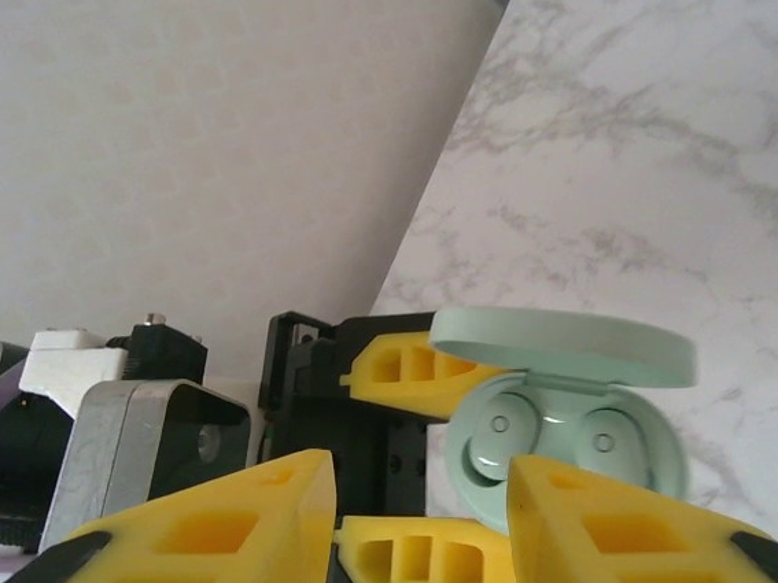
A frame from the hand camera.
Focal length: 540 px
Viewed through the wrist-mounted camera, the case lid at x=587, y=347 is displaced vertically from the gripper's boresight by 14 mm up.
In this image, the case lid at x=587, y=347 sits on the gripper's right.
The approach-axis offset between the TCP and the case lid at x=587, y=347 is 19 mm.
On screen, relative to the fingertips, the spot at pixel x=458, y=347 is higher.
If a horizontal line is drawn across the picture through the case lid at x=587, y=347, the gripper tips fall below it.
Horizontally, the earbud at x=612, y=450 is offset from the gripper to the right.
